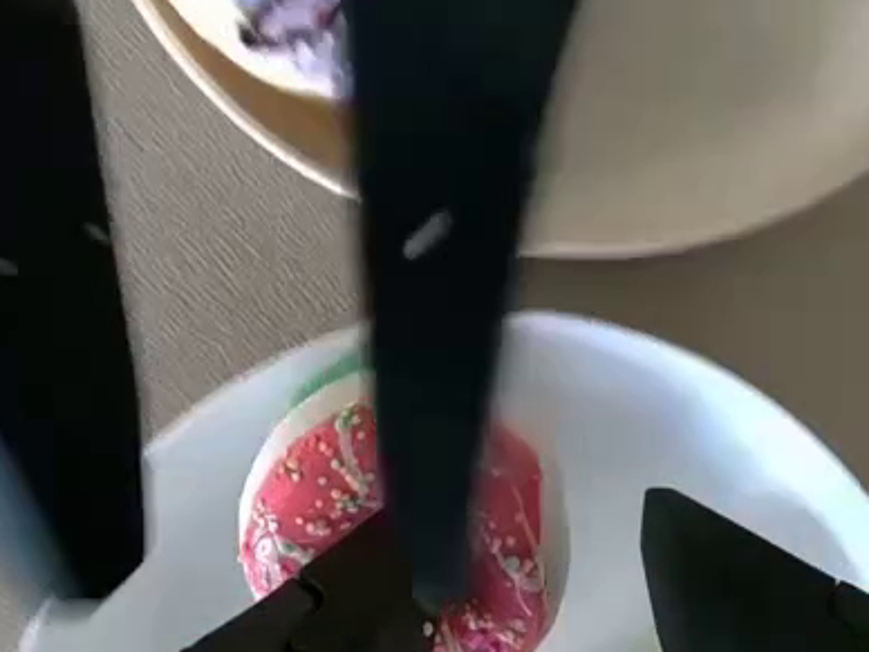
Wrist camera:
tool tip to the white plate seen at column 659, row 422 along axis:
0.06 metres
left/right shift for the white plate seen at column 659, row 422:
0.03 metres to the right
